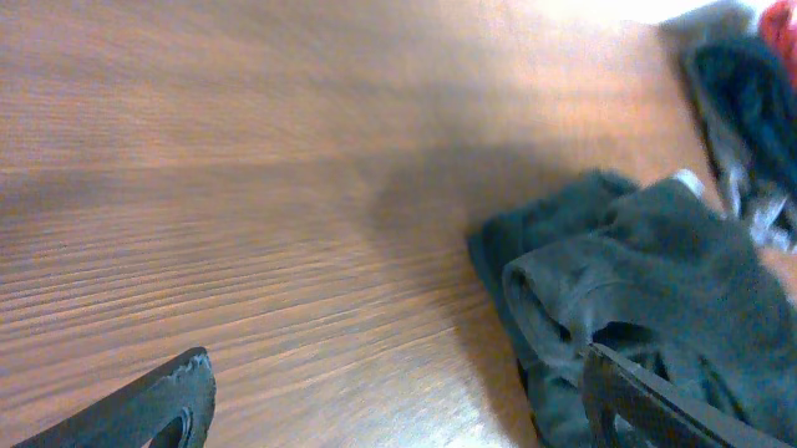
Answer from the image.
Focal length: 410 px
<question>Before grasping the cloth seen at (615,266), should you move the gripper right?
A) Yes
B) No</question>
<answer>A</answer>
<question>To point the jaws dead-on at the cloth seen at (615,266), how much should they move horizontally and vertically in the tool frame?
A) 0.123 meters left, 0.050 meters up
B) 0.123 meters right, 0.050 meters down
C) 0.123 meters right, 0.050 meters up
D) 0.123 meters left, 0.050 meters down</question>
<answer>B</answer>
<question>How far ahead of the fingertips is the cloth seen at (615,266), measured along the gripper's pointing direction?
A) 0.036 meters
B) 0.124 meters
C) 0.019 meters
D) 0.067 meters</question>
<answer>B</answer>
